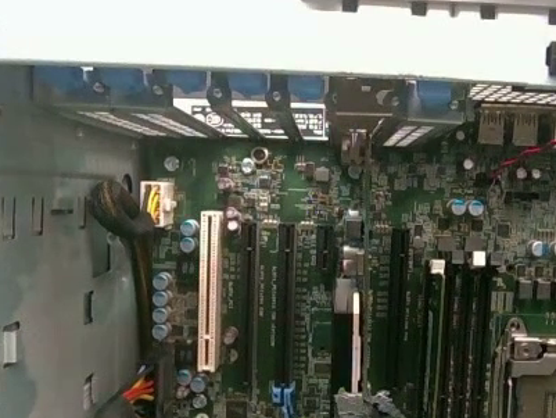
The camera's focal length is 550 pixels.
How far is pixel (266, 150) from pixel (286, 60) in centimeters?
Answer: 15.3cm
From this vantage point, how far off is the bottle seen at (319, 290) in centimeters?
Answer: No bottle visible
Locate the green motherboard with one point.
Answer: (314, 200)
